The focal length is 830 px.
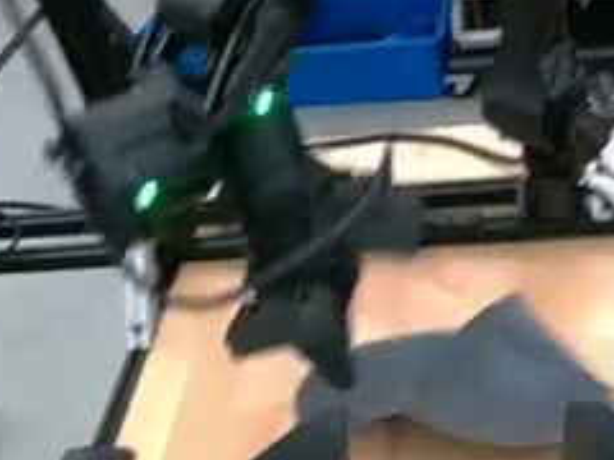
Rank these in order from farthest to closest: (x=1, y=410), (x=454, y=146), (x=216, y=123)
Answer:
(x=1, y=410), (x=454, y=146), (x=216, y=123)

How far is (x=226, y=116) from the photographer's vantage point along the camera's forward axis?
1.431 feet

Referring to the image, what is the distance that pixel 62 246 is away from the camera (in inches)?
34.72

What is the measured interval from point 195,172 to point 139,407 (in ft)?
1.051

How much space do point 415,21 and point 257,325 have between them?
7.499 feet

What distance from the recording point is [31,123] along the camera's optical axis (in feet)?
9.951

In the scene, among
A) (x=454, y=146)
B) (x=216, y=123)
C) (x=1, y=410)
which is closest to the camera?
(x=216, y=123)

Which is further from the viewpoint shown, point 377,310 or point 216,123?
point 377,310

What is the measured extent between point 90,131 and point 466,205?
44.1cm

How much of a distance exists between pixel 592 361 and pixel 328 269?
0.880ft

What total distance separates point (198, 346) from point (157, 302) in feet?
0.224

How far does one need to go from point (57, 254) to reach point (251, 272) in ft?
1.421

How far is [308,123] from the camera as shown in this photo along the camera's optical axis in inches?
98.46

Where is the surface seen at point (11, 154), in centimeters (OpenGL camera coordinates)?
(-99.5, 24.9, -290.5)

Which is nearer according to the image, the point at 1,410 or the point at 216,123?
the point at 216,123

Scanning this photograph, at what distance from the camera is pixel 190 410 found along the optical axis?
2.243 ft

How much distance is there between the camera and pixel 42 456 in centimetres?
186.0

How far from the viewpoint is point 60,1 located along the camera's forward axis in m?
0.651

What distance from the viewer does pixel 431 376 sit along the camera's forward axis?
574 mm

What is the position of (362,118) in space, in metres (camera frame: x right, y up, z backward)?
(0.168, 0.326, -2.475)

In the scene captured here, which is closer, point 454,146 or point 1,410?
point 454,146

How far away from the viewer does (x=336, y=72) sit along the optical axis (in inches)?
97.37

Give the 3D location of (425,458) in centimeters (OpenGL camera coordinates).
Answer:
(8.9, -17.0, -59.5)
